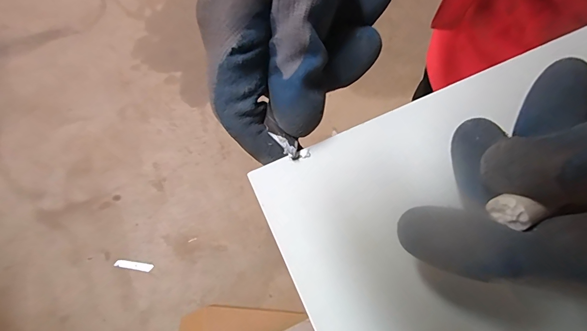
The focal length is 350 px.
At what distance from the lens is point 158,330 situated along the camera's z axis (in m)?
0.87

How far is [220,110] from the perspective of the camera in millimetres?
158

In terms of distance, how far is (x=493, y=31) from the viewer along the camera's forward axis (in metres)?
0.41

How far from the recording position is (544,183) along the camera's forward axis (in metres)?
0.10

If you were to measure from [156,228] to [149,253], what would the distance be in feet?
0.22

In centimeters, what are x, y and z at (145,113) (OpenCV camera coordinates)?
(-45.4, -15.8, 106.1)

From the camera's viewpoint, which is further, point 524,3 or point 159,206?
point 159,206

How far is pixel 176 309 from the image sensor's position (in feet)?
2.89

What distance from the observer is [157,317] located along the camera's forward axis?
0.88 m

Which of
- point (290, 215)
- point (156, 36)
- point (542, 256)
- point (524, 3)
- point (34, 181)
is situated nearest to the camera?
point (542, 256)

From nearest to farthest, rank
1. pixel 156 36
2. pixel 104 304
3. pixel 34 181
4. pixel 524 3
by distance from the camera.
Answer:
pixel 524 3 < pixel 104 304 < pixel 34 181 < pixel 156 36

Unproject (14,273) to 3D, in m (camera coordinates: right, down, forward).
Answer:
(-0.733, 0.285, 0.912)

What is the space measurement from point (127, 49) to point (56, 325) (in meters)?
0.84

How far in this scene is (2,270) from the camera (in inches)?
36.06

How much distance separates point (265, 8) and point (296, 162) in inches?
2.73

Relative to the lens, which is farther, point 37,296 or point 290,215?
point 37,296

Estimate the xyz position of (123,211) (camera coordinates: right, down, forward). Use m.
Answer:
(-0.475, 0.129, 0.970)

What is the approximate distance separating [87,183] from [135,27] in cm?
55.8

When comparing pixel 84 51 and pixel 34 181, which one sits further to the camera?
pixel 84 51

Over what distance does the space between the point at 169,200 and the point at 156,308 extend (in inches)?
11.20

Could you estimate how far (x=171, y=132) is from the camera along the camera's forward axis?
1.04 m

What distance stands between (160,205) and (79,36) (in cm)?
69.9

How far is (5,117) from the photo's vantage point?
1.12 m
